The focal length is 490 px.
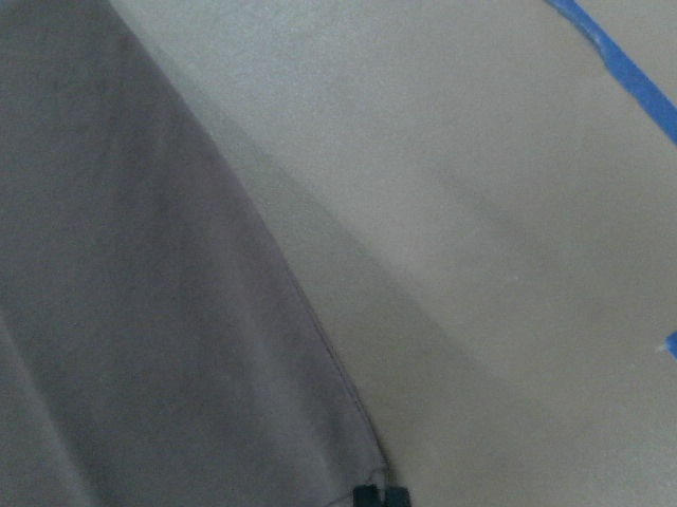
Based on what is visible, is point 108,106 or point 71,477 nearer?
point 71,477

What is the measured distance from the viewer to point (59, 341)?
209mm

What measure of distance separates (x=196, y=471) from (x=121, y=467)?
31 mm

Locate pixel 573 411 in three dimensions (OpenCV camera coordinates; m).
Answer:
(0.088, 0.060, 0.184)

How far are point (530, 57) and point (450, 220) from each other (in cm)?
7.7

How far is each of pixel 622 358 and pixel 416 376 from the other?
0.08m

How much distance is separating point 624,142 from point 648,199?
0.97 inches

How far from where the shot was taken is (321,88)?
0.704 ft

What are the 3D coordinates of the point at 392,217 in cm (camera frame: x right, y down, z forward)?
(2.2, -1.5, 20.3)

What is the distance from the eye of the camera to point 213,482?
0.641 feet

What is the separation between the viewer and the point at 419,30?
212mm

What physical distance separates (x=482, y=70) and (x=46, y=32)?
205 mm

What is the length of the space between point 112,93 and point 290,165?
0.09 m

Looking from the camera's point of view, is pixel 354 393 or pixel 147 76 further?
pixel 147 76

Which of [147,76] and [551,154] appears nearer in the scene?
[551,154]

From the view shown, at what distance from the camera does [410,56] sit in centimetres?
21.1

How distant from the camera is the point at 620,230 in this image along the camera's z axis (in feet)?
0.63

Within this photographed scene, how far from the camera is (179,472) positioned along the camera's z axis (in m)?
0.20

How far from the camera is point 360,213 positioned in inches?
8.06

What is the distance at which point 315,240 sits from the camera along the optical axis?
0.674ft

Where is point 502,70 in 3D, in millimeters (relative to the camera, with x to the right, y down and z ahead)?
(69, -77, 205)
